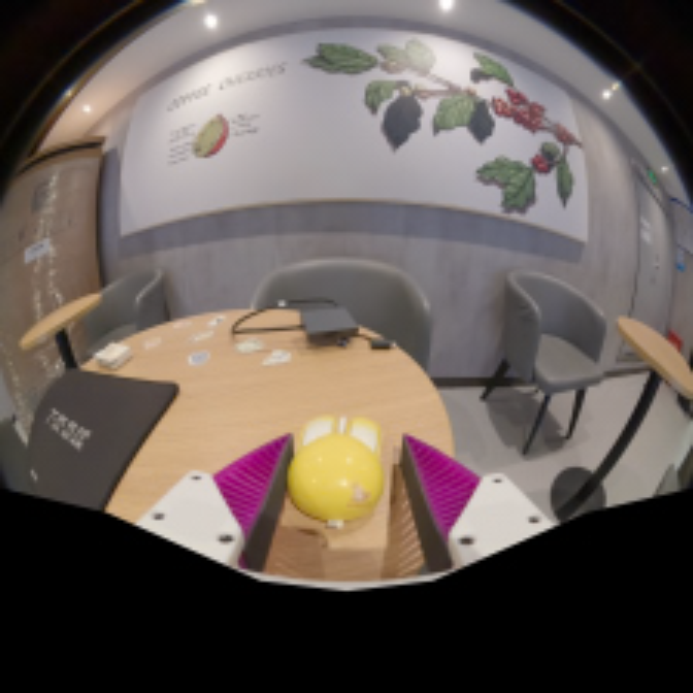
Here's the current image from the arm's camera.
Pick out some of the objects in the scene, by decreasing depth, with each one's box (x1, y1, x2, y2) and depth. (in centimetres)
1. gray chair: [483, 272, 606, 455], 124.1 cm
2. gray chair: [251, 257, 433, 368], 108.3 cm
3. small white sticker: [235, 337, 263, 353], 37.1 cm
4. small white sticker: [263, 350, 291, 365], 34.0 cm
5. small wooden table: [84, 309, 455, 554], 26.7 cm

